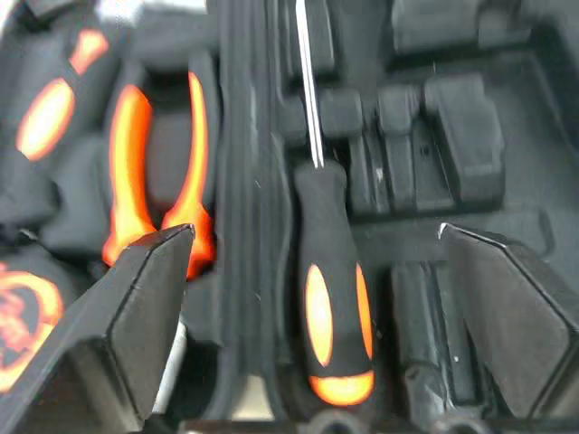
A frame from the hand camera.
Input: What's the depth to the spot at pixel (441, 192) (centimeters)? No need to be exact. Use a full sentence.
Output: The range from the camera to the spot at pixel (441, 192) is 14 cm.
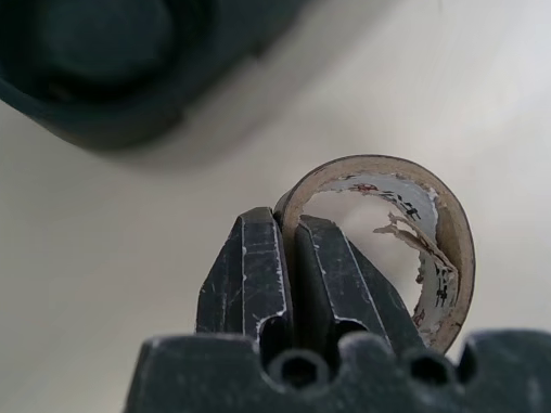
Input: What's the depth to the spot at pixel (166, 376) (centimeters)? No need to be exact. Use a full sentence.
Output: The range from the camera to the spot at pixel (166, 376) is 5 cm.
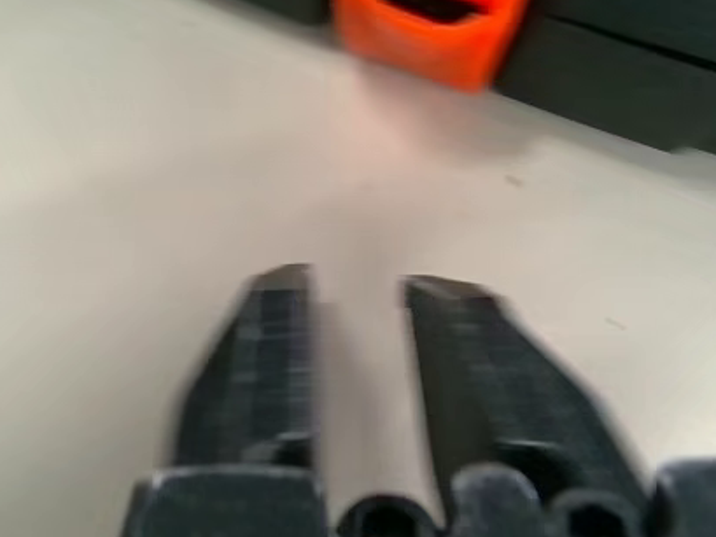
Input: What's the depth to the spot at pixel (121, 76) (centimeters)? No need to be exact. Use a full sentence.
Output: The range from the camera to the spot at pixel (121, 76) is 14 cm.
